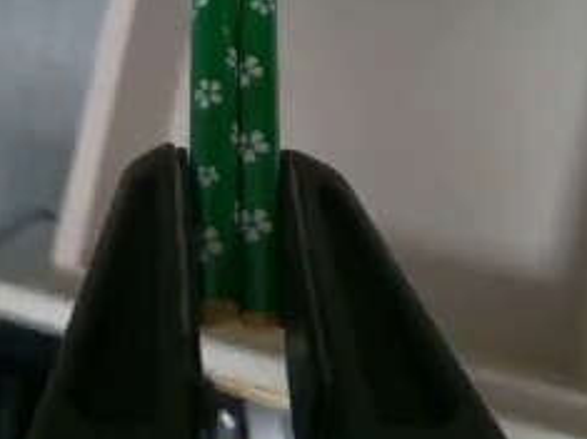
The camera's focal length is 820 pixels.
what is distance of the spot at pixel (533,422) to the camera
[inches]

18.2 inches

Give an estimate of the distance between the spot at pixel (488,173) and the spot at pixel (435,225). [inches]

2.1 inches

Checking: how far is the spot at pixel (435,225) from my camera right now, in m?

0.632 metres

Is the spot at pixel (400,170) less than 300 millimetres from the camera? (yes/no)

no

